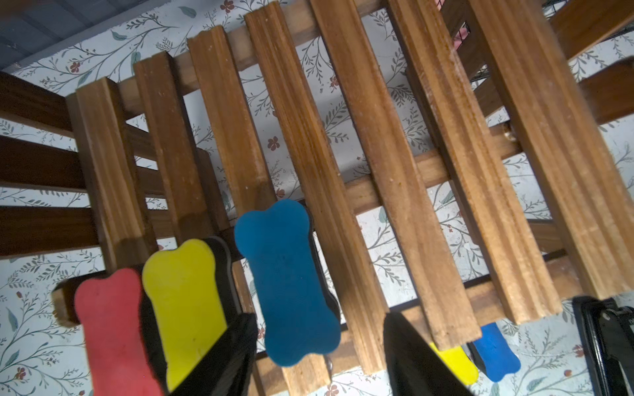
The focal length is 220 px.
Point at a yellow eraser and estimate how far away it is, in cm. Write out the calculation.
Position in the image: (185, 302)
Endpoints: (156, 321), (221, 305)
Size in the image = √((221 - 156)² + (321 - 305)²) = 67 px
Actual size ≈ 3.4 cm
Depth = focal length × actual size / size in the image = 220 × 3.4 / 67 = 11.2 cm
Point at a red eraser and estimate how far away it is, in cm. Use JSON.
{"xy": [110, 326], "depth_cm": 11.1}
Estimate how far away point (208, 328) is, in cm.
10.8
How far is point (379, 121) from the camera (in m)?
0.118
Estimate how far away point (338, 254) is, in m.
0.118
